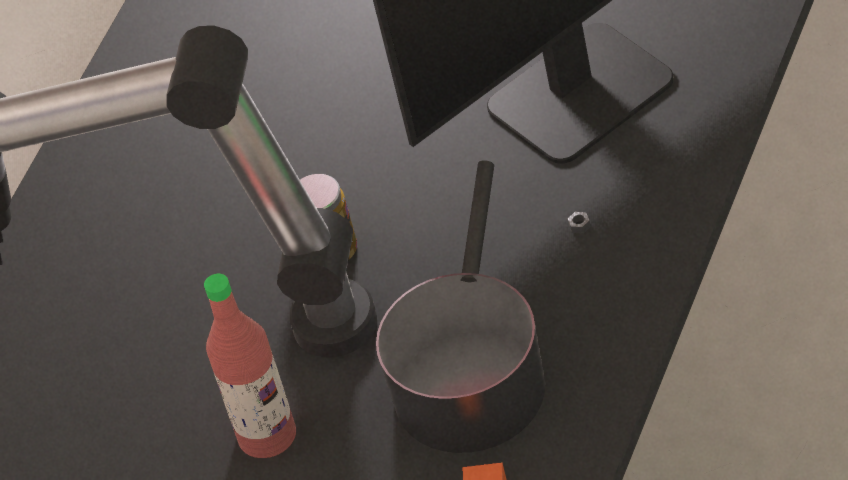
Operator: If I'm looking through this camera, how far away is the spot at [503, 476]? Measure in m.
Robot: roughly 3.90 m
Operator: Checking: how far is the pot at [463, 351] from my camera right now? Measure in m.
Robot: roughly 4.09 m
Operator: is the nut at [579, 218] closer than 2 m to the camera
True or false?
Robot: false
